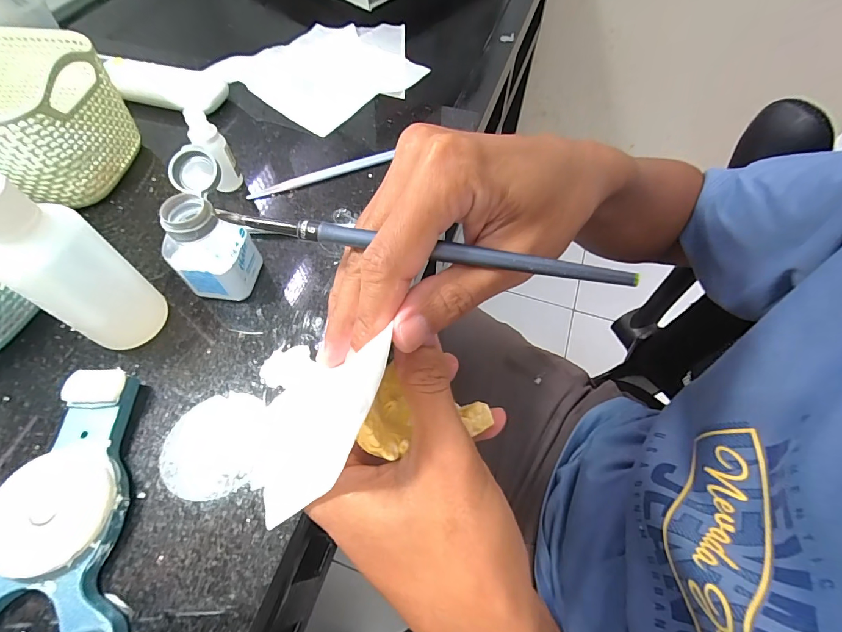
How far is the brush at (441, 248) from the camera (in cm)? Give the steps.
Opposite edges: (214, 214), (638, 283)
Physical size across the view ≈ 16.7 cm
Size in the image = √((638 - 214)² + (283 - 214)²) = 430 px
Focal length ≈ 400 px
Depth = focal length · physical size / size in the image = 400 · 16.7 / 430 = 15.5 cm
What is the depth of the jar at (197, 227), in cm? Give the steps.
Opposite edges: (172, 157), (241, 301)
Physical size across the view ≈ 10.6 cm
Size in the image = √((241 - 172)² + (301 - 157)²) = 160 px
Depth = focal length · physical size / size in the image = 400 · 10.6 / 160 = 26.5 cm
